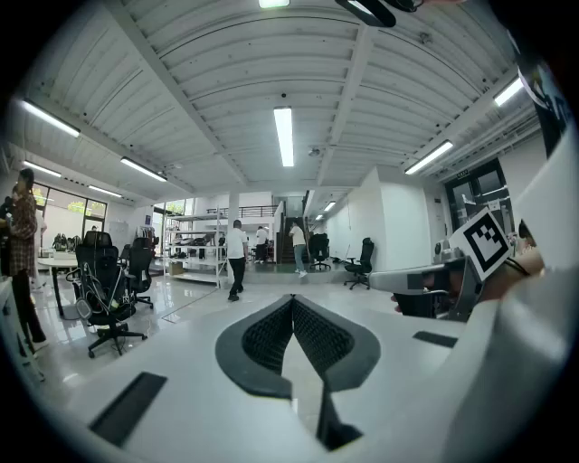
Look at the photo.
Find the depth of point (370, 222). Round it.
I'd estimate 10 feet.
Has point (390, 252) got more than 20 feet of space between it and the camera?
No
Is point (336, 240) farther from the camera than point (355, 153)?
Yes
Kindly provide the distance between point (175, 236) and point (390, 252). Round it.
About 19 feet, straight-line.
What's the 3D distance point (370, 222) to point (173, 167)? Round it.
roughly 17 feet
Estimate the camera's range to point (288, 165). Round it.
7 feet from the camera.
